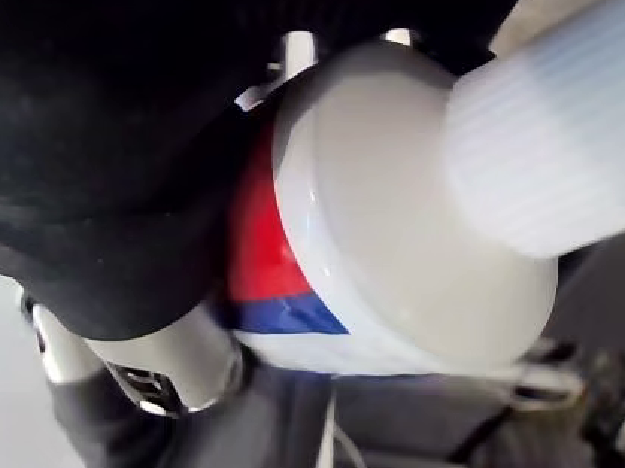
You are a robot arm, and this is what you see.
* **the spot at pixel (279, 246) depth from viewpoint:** 79 mm
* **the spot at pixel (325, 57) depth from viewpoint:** 77 mm
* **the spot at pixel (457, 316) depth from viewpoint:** 76 mm
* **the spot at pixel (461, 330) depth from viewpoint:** 77 mm
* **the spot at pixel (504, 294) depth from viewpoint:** 78 mm
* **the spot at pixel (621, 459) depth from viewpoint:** 928 mm
